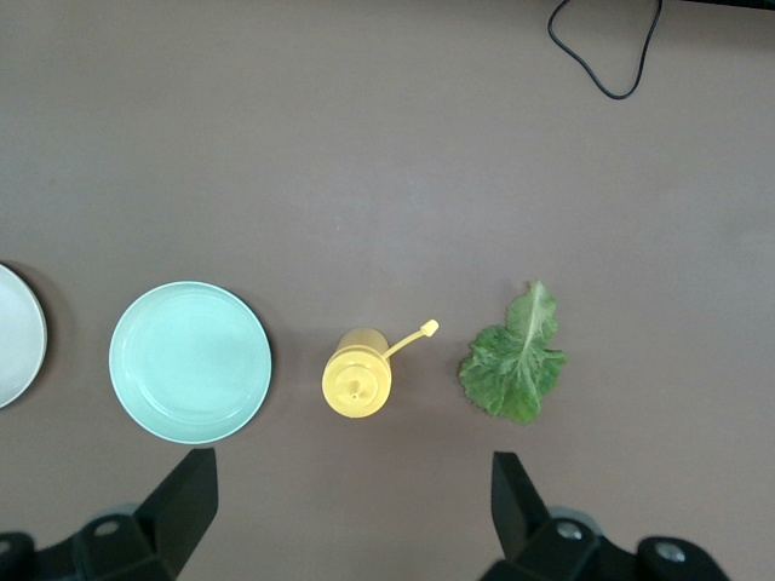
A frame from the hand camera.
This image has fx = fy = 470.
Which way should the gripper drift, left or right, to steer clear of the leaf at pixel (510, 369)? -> left
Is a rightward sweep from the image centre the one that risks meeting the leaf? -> yes
